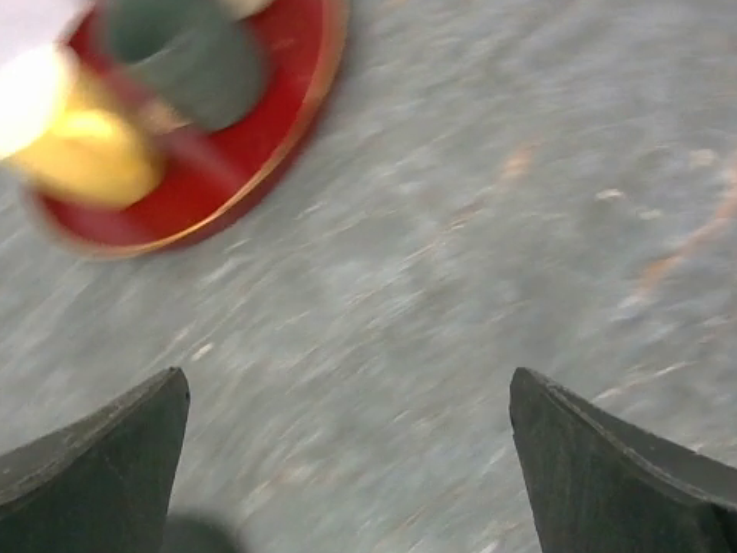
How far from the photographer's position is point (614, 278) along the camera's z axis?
0.311 meters

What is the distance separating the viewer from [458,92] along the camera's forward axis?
0.390 meters

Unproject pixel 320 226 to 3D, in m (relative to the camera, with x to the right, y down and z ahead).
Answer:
(-0.032, -0.032, 0.395)

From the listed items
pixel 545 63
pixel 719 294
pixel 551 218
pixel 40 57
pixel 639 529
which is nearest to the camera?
pixel 639 529

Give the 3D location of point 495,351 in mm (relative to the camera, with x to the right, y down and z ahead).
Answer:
(68, 40, 322)

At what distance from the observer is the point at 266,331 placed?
1.254 ft

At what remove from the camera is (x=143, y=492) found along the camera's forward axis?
0.380ft

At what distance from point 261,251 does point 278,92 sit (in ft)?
0.412

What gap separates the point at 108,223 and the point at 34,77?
0.119m

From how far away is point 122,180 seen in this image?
44.0 cm

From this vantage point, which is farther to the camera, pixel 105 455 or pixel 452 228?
pixel 452 228

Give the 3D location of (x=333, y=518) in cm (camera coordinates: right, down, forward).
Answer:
(-1.9, 13.2, 32.2)

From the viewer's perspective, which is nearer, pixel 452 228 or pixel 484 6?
pixel 452 228

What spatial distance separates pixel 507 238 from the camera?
1.120 ft

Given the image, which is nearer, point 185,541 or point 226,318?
point 185,541

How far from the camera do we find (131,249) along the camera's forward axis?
0.422 m

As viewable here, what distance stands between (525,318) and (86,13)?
19.04 inches

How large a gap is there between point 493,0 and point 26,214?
0.422 m

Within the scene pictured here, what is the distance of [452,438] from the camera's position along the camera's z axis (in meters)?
0.314

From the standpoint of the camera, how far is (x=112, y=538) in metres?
0.102

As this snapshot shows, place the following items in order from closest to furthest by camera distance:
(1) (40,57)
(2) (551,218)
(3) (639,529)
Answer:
1. (3) (639,529)
2. (2) (551,218)
3. (1) (40,57)

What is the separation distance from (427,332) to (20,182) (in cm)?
42.4

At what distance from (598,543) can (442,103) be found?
33.3 cm
